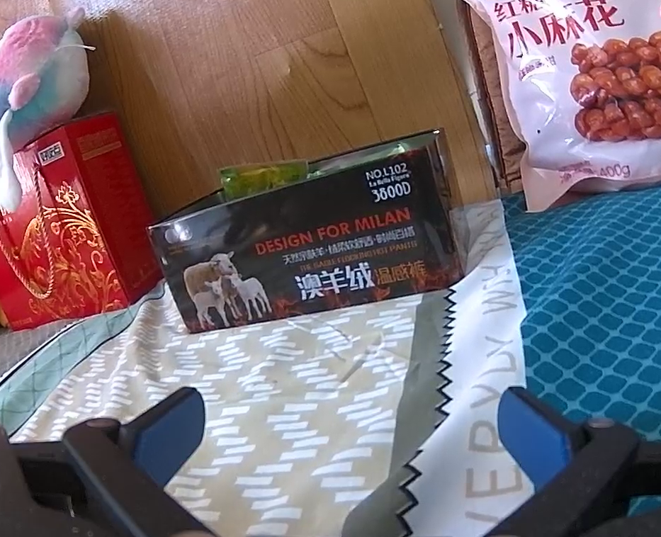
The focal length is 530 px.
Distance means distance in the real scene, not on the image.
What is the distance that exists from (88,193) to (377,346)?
0.351m

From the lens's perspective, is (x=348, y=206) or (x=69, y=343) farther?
(x=69, y=343)

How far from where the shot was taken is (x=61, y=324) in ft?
1.640

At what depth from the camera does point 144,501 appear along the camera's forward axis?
0.066 metres

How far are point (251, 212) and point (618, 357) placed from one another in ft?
0.733

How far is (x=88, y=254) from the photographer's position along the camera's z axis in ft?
1.616

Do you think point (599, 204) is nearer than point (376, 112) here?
Yes

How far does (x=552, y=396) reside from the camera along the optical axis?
17.7 centimetres

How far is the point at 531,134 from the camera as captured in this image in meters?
0.368

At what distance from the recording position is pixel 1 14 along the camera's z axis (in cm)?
52.3

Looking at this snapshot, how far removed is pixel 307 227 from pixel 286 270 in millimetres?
33

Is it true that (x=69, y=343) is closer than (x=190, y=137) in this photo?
Yes

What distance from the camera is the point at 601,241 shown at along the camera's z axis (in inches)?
10.21

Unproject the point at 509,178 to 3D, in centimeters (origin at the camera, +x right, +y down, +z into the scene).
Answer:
(16.7, -8.5, 46.9)

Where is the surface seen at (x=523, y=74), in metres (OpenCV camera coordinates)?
(0.144, -0.147, 0.360)

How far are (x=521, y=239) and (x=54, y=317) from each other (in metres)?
0.485

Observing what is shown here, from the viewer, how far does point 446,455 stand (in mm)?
166
